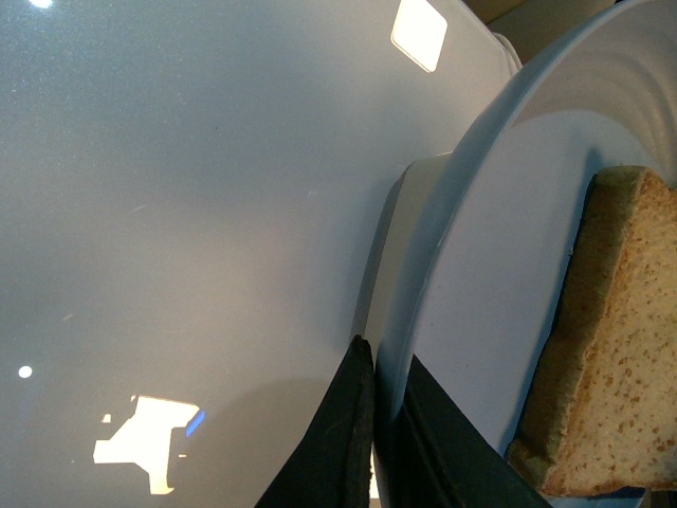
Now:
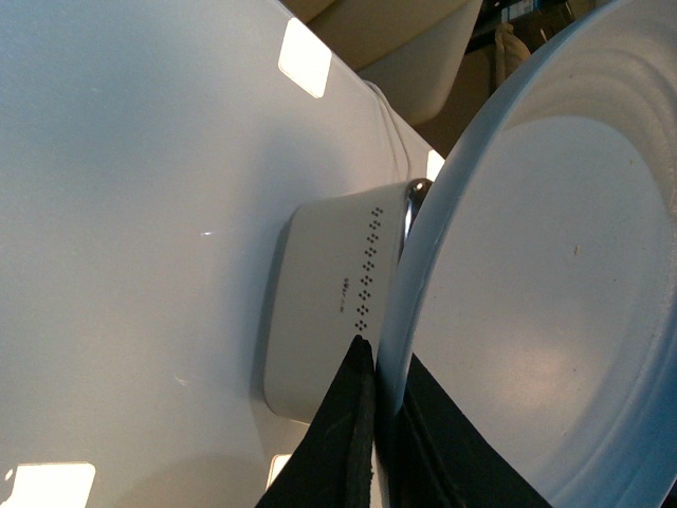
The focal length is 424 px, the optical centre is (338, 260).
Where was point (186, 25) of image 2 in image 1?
out of view
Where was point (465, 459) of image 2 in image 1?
on the gripper
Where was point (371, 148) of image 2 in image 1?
hidden
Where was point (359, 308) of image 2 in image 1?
hidden
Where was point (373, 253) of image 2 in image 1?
hidden
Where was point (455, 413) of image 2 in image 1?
on the gripper
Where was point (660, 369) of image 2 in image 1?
out of view
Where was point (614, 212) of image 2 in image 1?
out of view
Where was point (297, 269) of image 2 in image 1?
[407, 226]
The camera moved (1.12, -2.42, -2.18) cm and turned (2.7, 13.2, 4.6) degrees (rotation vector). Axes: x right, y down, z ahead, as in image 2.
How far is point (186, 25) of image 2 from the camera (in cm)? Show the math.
In image 1: out of view, so can't triangulate
Depth by eye ~ 43.0 cm
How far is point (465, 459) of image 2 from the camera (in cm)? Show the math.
In image 1: it moves with the camera, so can't triangulate
Depth by eye ~ 6.5 cm
